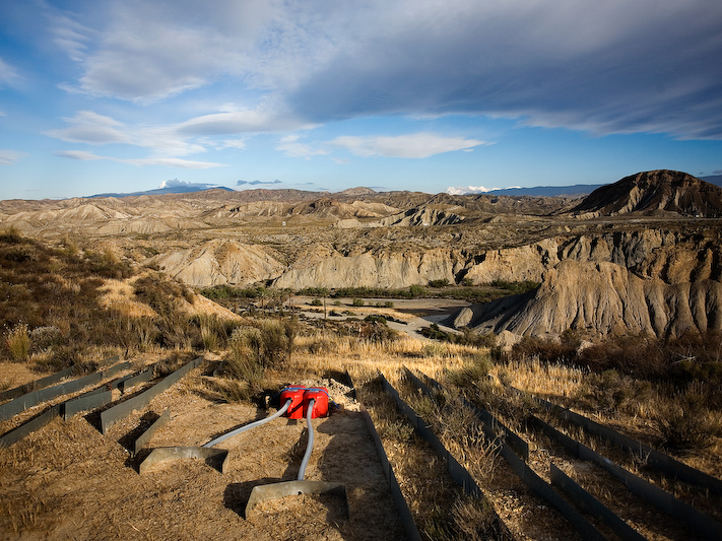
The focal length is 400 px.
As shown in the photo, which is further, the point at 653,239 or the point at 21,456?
the point at 653,239

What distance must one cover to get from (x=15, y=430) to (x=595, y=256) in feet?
211

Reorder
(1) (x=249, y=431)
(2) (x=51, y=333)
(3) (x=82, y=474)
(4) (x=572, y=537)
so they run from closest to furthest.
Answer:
(4) (x=572, y=537) → (3) (x=82, y=474) → (1) (x=249, y=431) → (2) (x=51, y=333)

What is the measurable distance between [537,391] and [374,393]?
2584 millimetres

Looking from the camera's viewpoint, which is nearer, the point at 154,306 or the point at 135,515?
the point at 135,515

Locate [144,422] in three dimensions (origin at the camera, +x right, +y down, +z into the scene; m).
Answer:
(-2.77, 1.95, 5.12)

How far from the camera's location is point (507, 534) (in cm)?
263

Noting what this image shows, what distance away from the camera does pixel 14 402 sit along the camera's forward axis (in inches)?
203

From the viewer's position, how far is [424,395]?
6053mm

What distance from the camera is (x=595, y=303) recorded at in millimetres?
28537

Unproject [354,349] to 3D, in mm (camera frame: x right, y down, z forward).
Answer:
(-165, 2089, 10529)

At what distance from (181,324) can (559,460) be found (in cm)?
1026

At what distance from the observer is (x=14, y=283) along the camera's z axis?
12.1 m

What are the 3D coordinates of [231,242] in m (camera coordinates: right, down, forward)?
(-19.60, -4.23, 60.33)

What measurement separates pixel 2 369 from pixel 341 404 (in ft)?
19.2

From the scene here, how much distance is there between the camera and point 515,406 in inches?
203

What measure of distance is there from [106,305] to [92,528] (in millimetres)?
12094

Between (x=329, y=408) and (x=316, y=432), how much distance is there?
76 centimetres

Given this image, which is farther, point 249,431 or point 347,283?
point 347,283

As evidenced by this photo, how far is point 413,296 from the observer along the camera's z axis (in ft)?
176

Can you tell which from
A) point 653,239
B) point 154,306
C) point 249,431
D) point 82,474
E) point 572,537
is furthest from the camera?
point 653,239

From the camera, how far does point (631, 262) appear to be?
176 feet

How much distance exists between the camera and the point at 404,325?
119 ft
